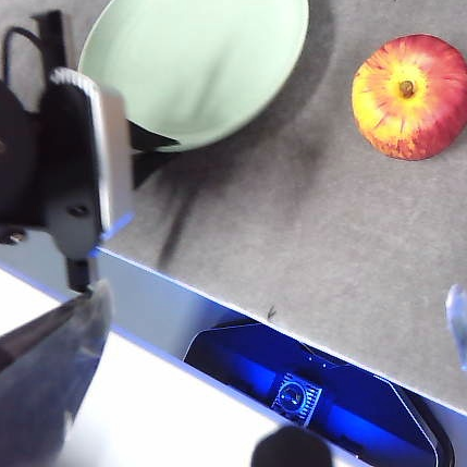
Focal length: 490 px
Is the apple at pixel [414, 98] leftwards compared to the claw?
no

Is the green plate at pixel [199, 38] leftwards compared to the claw?
yes

Still short of the green plate at pixel [199, 38] after the jaws advance 14 centimetres straight ahead?
yes

Which way, up or down in its own camera frame, should the end effector shift to point directly at the green plate at pixel [199, 38]?
up

